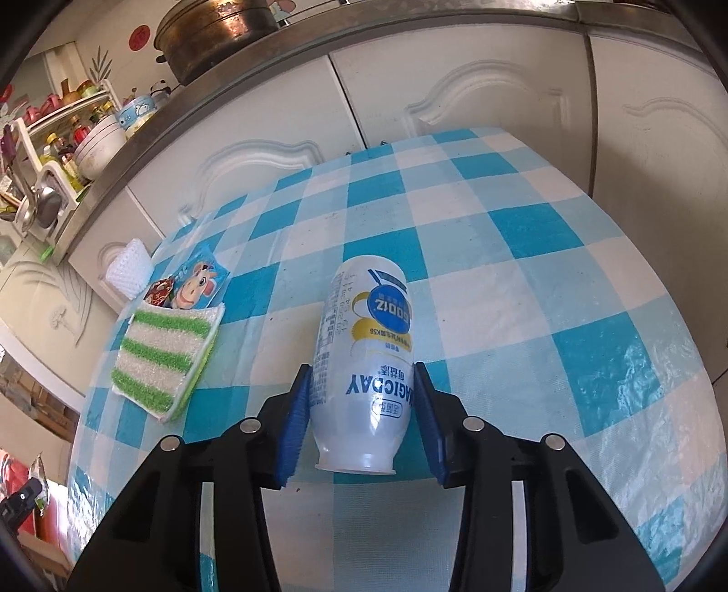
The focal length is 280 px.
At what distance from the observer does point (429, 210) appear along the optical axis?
21.2 centimetres

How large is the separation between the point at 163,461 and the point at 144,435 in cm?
16.7

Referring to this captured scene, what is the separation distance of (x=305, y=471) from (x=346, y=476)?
21 mm

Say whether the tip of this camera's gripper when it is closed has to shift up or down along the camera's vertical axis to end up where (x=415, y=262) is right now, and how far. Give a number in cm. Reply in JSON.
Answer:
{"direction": "up", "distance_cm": 6.2}

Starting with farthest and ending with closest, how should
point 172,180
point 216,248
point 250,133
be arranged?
point 172,180 > point 250,133 > point 216,248

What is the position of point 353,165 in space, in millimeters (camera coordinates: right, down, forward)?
(-15, -168, 320)

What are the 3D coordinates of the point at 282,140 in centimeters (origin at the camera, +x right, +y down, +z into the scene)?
(-11.8, -22.9, 34.0)

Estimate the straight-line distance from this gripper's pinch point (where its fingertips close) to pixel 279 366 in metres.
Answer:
0.059

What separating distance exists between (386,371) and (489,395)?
0.170 ft

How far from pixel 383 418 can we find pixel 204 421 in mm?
128

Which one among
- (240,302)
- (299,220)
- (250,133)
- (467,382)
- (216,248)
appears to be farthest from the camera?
(250,133)

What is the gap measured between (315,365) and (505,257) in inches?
5.08

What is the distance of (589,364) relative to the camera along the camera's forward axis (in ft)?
0.329

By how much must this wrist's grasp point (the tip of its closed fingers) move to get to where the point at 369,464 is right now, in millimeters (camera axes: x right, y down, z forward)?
(0, 20, -43)

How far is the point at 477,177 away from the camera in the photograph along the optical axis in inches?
8.88

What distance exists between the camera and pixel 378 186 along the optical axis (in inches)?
10.36

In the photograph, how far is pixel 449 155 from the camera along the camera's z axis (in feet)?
0.889

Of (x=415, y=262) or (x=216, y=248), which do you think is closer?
(x=415, y=262)

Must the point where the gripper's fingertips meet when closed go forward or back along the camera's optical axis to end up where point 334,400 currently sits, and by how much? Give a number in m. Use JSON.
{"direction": "back", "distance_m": 0.035}

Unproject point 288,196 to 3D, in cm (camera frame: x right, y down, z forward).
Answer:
(-9.5, -12.8, 31.9)

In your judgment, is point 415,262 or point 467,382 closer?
point 467,382

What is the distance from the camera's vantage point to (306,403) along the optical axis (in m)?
0.100

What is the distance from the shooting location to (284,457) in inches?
2.67

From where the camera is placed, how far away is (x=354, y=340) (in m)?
0.105

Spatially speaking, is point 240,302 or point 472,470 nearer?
point 472,470

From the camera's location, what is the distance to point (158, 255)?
0.386 meters

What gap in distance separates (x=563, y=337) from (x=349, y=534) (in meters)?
0.137
